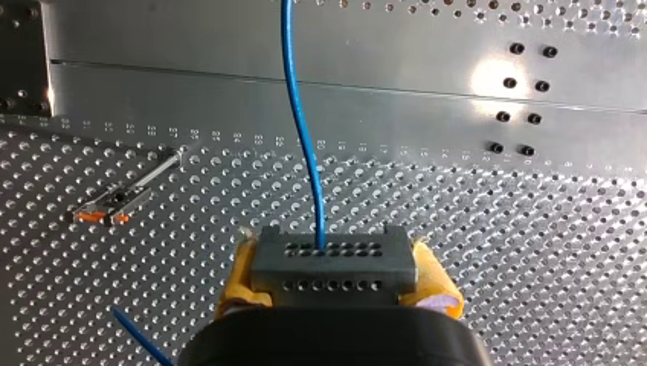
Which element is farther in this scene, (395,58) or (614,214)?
(614,214)

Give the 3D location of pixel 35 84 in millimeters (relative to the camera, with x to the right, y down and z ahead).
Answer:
(-261, -101, 416)

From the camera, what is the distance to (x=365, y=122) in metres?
0.433

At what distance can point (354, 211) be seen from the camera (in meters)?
0.462

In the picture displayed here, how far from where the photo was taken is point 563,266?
481 mm

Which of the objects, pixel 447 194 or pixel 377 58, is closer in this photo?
pixel 377 58

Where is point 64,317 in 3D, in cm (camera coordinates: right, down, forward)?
(-27.9, 13.1, 49.5)

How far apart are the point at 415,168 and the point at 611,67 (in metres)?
0.195

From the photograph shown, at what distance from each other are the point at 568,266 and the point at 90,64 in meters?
0.506

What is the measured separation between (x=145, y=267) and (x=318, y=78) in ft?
0.858

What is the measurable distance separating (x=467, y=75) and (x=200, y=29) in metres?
0.243

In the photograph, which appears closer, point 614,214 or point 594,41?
point 594,41

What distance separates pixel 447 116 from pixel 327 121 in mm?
113

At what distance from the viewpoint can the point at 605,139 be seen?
0.439 metres

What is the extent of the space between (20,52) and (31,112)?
5.2cm

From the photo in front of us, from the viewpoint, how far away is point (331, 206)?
45.9 centimetres

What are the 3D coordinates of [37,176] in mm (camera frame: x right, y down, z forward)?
(-278, -19, 445)

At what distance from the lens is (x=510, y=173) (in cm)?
44.9

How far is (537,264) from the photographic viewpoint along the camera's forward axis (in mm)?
479

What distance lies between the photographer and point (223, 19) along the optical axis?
0.404 m

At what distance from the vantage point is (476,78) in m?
0.421
